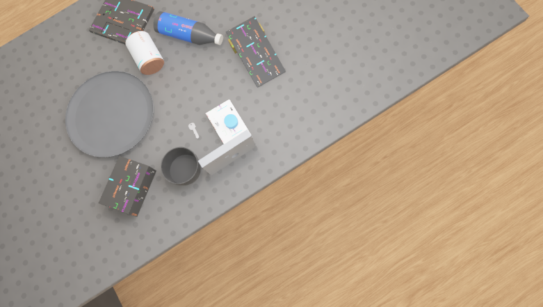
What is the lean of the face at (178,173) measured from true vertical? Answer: 90°
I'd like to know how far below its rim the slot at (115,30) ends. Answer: 4mm
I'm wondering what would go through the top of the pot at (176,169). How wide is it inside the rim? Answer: 98mm
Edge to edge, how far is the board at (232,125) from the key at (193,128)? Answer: 44mm
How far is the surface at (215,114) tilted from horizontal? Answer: 0°
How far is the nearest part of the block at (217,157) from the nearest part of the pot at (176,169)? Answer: 11mm
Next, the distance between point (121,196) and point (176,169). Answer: 161mm
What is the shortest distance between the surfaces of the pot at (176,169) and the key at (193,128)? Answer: 51mm
